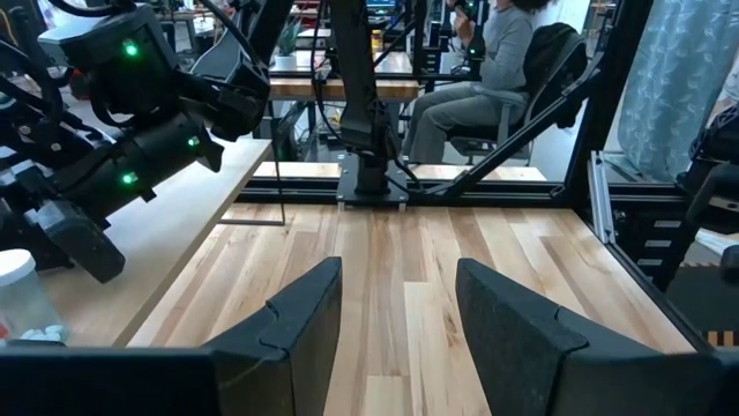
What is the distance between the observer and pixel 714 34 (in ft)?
6.887

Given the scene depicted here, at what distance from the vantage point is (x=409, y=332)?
0.426 m

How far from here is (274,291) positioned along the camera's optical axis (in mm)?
481

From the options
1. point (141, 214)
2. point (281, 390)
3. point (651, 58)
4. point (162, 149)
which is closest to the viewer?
point (281, 390)

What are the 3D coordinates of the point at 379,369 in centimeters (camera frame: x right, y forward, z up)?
(0.8, 38.3, -16.3)

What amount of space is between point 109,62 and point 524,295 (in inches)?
12.03

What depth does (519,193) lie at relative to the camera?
0.680 m

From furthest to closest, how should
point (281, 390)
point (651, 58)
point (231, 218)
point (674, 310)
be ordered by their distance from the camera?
point (651, 58) → point (231, 218) → point (674, 310) → point (281, 390)

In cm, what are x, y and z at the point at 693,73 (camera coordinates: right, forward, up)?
(193.4, 222.5, 82.5)

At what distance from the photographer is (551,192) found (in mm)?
675

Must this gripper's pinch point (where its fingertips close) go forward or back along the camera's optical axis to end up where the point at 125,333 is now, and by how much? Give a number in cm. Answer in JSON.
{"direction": "forward", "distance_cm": 13.0}

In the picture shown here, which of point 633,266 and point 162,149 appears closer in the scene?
point 162,149

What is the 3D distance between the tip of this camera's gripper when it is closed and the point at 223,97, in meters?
0.265

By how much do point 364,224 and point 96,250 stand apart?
0.413 m

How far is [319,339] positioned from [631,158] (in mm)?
3268

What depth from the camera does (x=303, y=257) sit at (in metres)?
0.544

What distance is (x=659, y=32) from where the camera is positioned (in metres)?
2.385

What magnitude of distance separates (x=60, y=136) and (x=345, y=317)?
318mm

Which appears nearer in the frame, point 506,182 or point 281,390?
point 281,390

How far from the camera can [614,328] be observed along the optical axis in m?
0.432

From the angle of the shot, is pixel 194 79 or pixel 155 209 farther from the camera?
pixel 155 209

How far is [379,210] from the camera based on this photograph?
658 millimetres

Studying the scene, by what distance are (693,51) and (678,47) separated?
7.9cm

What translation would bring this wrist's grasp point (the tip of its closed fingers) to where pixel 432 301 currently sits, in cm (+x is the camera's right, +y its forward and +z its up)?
(6.6, 35.9, -9.4)

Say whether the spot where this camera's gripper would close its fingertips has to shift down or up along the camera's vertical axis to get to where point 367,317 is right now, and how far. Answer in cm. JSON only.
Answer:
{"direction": "down", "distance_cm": 10.7}

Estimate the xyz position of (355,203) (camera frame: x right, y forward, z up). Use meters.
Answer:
(-0.030, 0.654, 0.012)

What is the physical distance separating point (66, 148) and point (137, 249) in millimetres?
93
